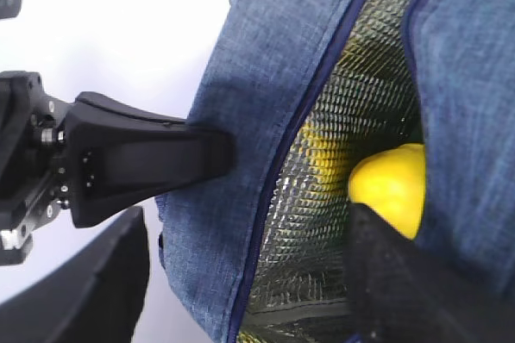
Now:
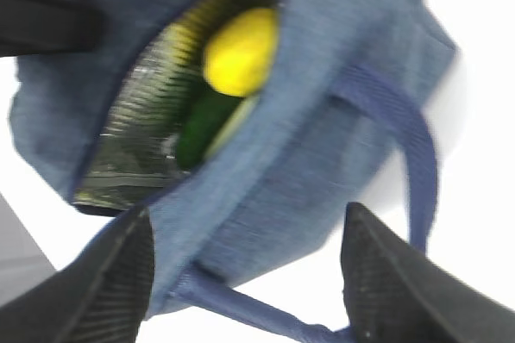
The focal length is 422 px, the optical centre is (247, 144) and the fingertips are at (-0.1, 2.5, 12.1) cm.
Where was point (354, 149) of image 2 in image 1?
out of view
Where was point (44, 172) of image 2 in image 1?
[201, 319]
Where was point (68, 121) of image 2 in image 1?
[217, 255]
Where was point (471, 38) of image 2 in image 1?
out of view
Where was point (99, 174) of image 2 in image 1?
[273, 307]
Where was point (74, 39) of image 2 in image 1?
[205, 166]
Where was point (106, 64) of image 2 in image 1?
[246, 184]
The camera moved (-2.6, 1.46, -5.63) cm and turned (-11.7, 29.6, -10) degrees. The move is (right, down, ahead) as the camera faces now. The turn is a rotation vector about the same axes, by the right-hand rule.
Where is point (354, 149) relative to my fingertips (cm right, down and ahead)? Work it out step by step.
Same point in image 1: out of view, so can't triangulate
Depth by eye ≈ 18.8 cm
Right of the camera = (x - centre x) × depth / focal length = (354 - 247) × 18.8 / 422 = 4.8 cm
Down from the camera = (y - centre y) × depth / focal length = (149 - 144) × 18.8 / 422 = 0.2 cm
From the fingertips = (right, down, depth) - fingertips = (4.8, 0.2, 18.8) - (-0.1, 2.5, 12.1) = (4.9, -2.3, 6.7) cm
If I closed now, would that point be between the fingertips? no
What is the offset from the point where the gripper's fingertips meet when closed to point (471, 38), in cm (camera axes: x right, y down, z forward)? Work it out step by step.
Same point in image 1: out of view, so can't triangulate
Depth by eye ≈ 30.2 cm
Right of the camera ≈ 15.8 cm
Down from the camera ≈ -7.5 cm
From the fingertips = (right, down, depth) - fingertips = (15.8, -7.5, 30.2) - (-0.1, 2.5, 12.1) = (15.9, -10.0, 18.1) cm
If I closed now, would that point be between the fingertips? no
